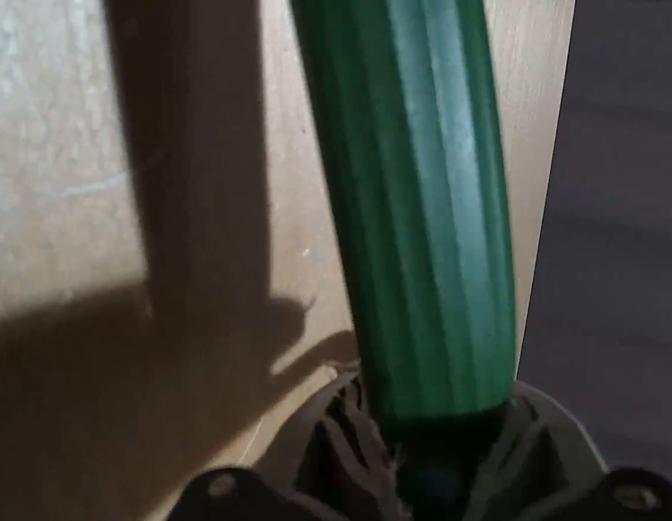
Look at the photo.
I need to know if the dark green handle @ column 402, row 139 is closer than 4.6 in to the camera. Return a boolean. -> True
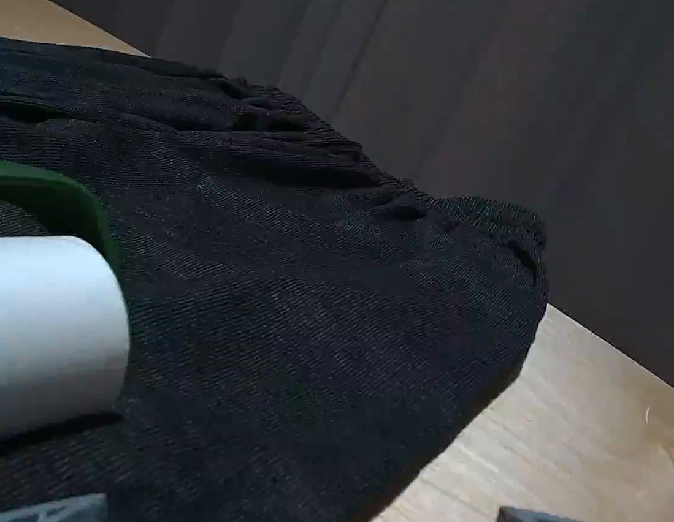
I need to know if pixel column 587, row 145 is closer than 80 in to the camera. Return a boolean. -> True
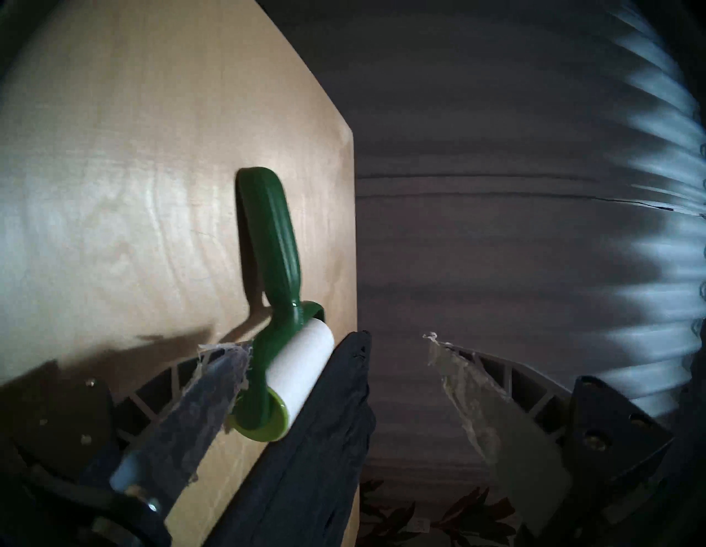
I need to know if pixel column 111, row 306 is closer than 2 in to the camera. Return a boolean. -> False
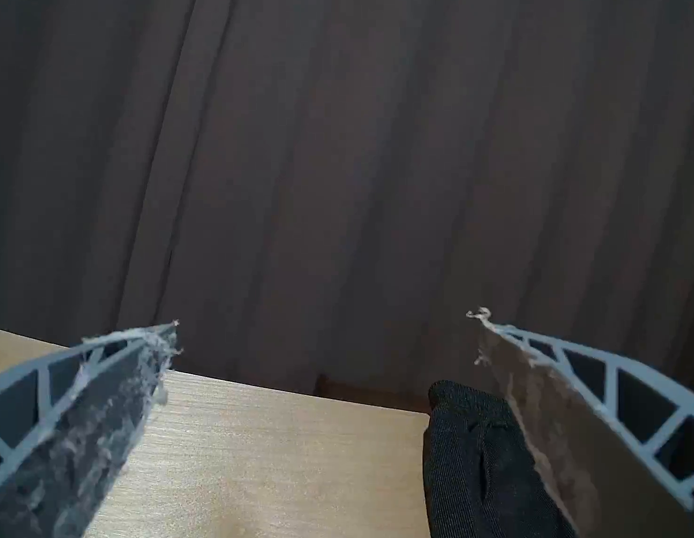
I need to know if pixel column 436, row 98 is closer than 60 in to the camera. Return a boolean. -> True
